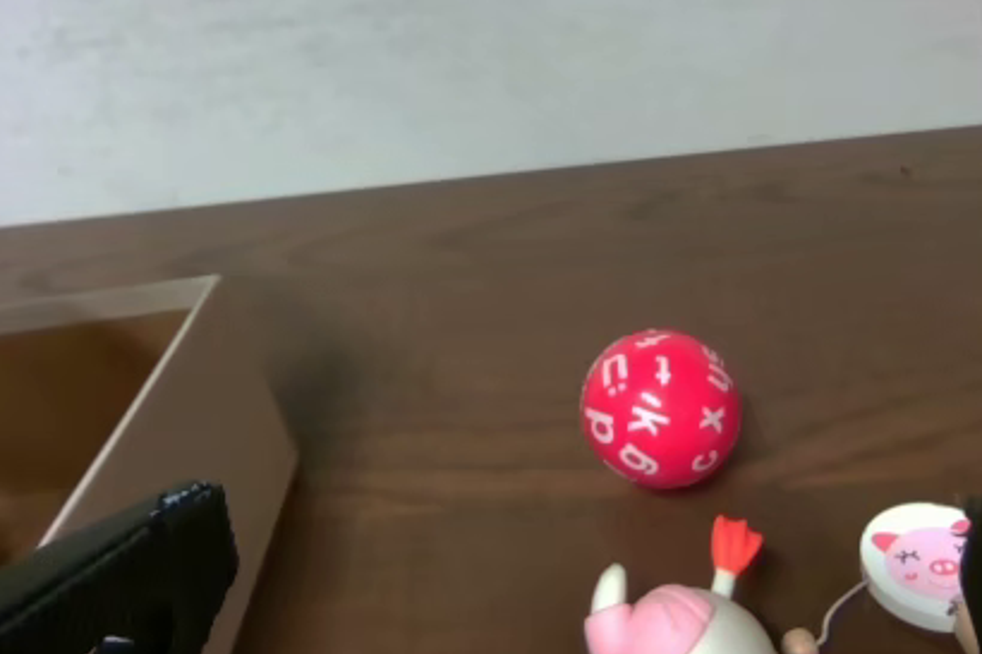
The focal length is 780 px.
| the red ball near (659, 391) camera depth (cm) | 28.4 |
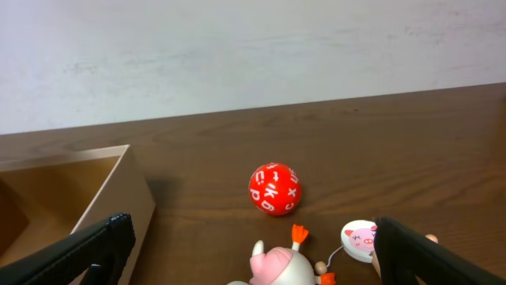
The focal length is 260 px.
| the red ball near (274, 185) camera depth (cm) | 28.3 |
